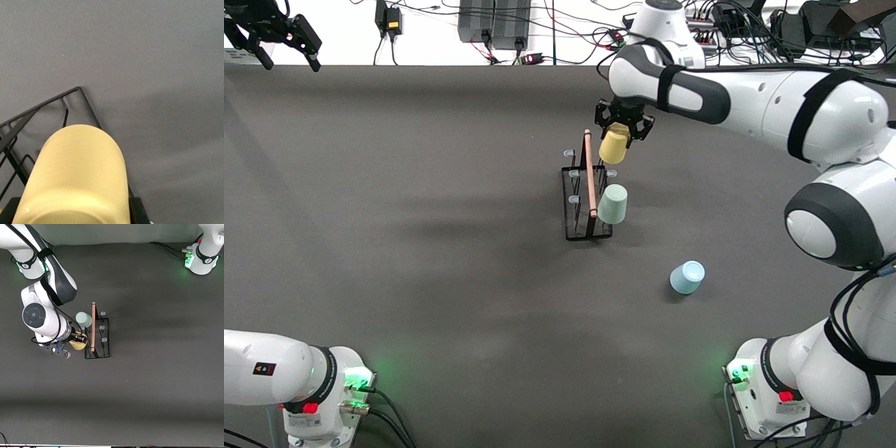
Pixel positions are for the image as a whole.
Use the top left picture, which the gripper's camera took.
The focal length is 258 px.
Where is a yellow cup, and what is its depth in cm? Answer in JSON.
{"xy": [73, 187], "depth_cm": 11.8}
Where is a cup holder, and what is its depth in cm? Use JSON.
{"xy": [38, 114], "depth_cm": 33.5}
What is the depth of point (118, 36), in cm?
29.9
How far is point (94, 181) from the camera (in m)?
0.124
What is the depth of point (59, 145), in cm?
15.3
